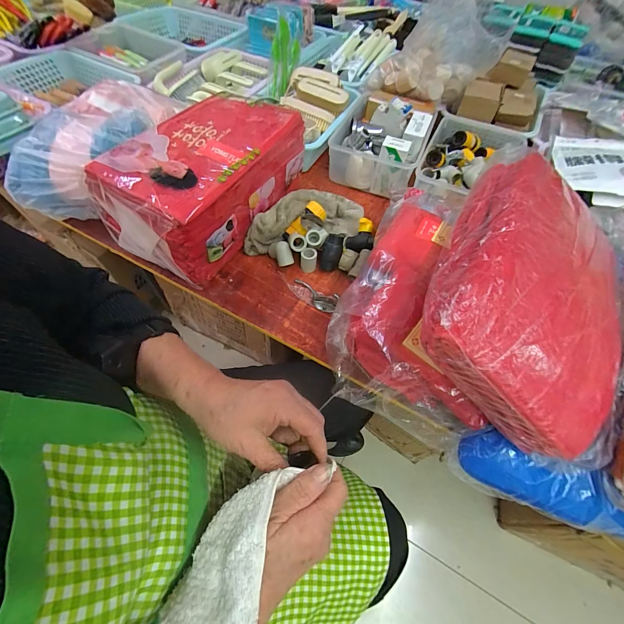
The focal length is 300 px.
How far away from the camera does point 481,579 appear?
0.687m

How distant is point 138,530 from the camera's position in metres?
0.192

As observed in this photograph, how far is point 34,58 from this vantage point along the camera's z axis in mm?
774

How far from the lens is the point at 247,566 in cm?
20.6

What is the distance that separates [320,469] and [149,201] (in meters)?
0.370

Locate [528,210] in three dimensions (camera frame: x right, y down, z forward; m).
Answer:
(0.222, -0.104, 0.308)

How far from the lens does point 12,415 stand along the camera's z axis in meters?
0.150

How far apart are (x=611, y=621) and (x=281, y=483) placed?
96.1 cm

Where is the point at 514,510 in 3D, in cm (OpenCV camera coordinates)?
(47.1, 46.3, 69.7)

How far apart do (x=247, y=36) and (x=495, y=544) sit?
1.517 meters

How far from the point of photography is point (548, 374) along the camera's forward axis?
0.258m

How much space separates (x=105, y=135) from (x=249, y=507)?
58.0 cm

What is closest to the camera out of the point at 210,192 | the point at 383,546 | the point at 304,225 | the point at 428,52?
the point at 383,546

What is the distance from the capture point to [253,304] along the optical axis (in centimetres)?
48.5

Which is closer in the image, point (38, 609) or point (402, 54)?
point (38, 609)

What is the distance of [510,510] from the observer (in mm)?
705

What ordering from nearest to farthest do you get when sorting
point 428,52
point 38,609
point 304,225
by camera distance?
point 38,609, point 304,225, point 428,52

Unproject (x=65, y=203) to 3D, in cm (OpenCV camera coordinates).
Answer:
(-42.6, -18.7, 51.7)

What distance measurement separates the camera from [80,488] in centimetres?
17.2

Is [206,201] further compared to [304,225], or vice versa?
[304,225]

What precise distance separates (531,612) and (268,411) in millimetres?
861

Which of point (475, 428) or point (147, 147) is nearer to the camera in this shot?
point (475, 428)

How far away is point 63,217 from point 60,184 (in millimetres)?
63
